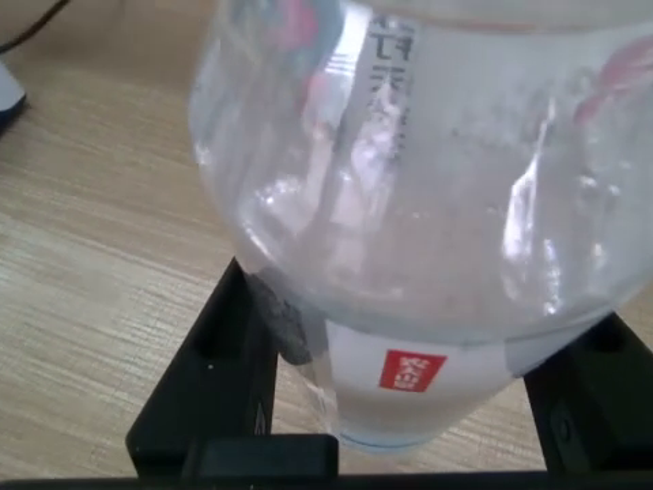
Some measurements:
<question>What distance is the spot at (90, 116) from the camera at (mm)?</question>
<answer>311</answer>
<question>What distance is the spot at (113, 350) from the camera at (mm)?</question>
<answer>220</answer>
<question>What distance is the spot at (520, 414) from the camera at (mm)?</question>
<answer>205</answer>
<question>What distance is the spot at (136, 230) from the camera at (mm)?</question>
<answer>258</answer>
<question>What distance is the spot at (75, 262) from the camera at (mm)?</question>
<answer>247</answer>
